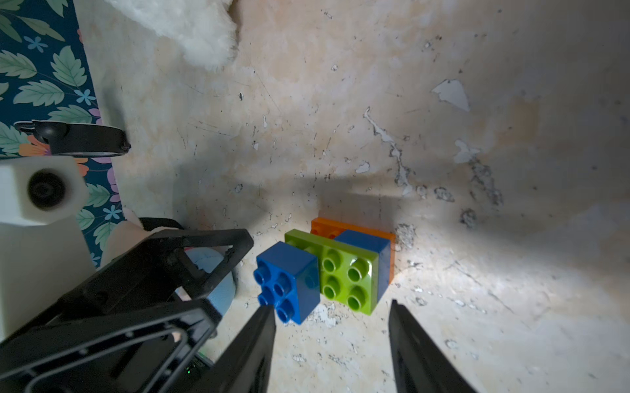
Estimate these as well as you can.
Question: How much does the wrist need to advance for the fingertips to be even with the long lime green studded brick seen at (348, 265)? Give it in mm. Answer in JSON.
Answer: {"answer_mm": 30}

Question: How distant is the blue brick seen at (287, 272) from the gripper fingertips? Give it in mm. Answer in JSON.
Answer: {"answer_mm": 31}

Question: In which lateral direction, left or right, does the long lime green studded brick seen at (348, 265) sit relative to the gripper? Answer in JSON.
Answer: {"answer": "right"}

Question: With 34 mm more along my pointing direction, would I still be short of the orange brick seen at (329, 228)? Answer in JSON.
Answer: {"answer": true}

